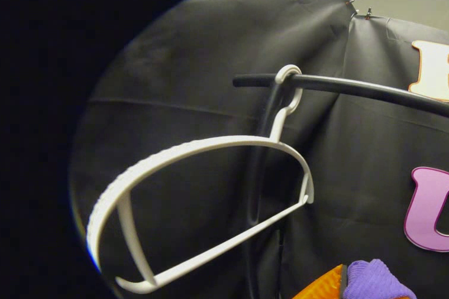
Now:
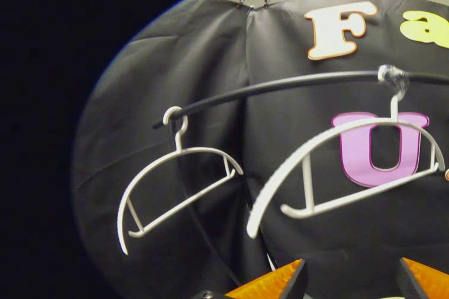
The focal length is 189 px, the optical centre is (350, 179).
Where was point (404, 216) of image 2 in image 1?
[441, 281]
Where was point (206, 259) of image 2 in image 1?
[210, 282]
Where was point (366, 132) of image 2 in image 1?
[443, 193]
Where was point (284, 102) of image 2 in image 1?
[372, 133]
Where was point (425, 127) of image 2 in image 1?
out of view
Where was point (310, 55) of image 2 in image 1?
[412, 92]
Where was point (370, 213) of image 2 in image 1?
[412, 273]
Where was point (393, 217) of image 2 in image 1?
[431, 280]
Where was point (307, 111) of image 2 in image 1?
[393, 152]
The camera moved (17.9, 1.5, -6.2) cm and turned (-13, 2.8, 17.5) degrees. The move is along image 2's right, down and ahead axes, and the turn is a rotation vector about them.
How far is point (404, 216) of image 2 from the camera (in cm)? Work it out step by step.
In image 1: (441, 281)
Lens distortion: too large to triangulate
Depth by eye ≈ 64.6 cm
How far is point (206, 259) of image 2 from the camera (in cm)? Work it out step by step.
In image 1: (210, 282)
Lens distortion: too large to triangulate
Depth by eye ≈ 38.9 cm
